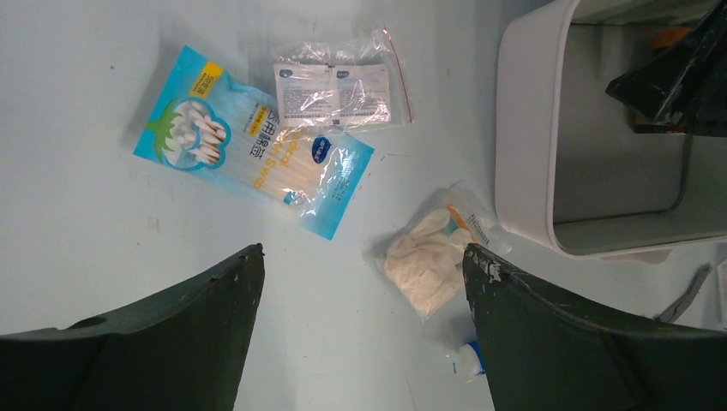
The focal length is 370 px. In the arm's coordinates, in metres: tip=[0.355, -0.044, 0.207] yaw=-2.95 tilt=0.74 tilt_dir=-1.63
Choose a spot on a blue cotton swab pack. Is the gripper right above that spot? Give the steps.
Blue cotton swab pack: at (210, 133)
Going straight down, the gripper lands at: (317, 194)
Gap right in the picture ~ -0.085 m
Gap up in the picture ~ 0.054 m
Picture right, in the arm's axes = (cos(yaw), sin(yaw)) = (cos(-2.95), sin(-2.95)) = (-0.982, -0.190)
Picture up, in the arm's axes = (-sin(yaw), cos(yaw)) = (0.190, -0.982)
Move = gap right * picture right + gap up * picture up = -0.085 * (-0.982, -0.190) + 0.054 * (0.190, -0.982) = (0.094, -0.037) m
Goal = tip + move = (0.355, -0.044) + (0.094, -0.037) = (0.449, -0.081) m
Distance to move = sqrt(0.094**2 + (-0.037)**2) = 0.101 m
Lined up (within 0.02 m)? 0.101 >= 0.02, so no
